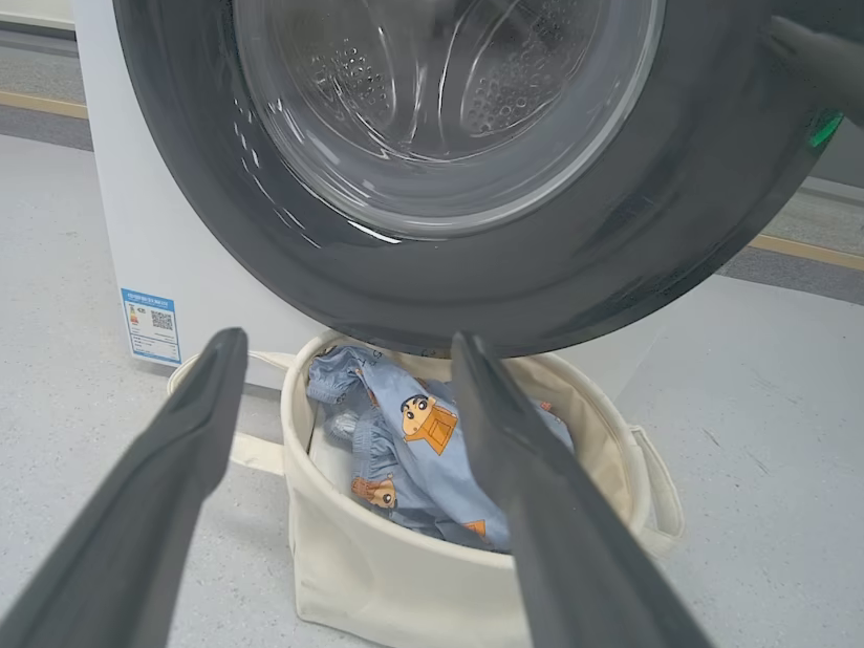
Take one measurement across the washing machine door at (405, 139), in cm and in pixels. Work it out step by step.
Real size ≈ 55.2 cm
Edges: (152, 139), (829, 139)
Size in pixels = 829 − 152 = 677 px
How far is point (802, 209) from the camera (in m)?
1.353
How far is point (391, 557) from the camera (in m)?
0.403
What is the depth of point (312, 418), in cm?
52.6
